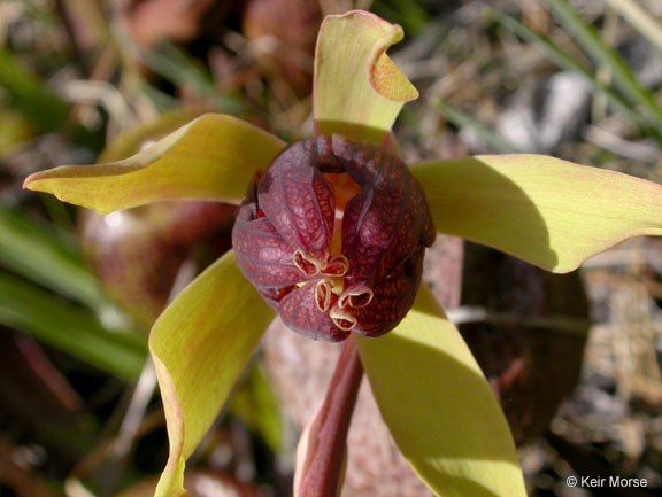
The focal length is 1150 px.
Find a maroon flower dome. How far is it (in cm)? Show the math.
Pixel: (333, 237)
Edges: (308, 140), (359, 333)
Apparent span = sqrt((359 - 308)^2 + (333 - 140)^2) = 200 px
Actual span: about 2.7 cm
Depth = focal length * actual span / apparent span = 1150 * 2.7 / 200 = 15.5 cm
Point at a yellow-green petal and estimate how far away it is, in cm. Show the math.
Pixel: (169, 169)
Edges: (27, 187), (284, 144)
Apparent span = sqrt((284 - 27)^2 + (187 - 144)^2) = 261 px
Actual span: about 3.6 cm
Depth = focal length * actual span / apparent span = 1150 * 3.6 / 261 = 15.9 cm
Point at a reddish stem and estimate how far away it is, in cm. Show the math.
Pixel: (332, 428)
Edges: (314, 496), (353, 338)
Apparent span = sqrt((353 - 314)^2 + (496 - 338)^2) = 163 px
Actual span: about 2.3 cm
Depth = focal length * actual span / apparent span = 1150 * 2.3 / 163 = 16.2 cm
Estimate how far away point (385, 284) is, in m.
0.153
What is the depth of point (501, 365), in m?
0.189
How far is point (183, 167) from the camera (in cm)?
16.2
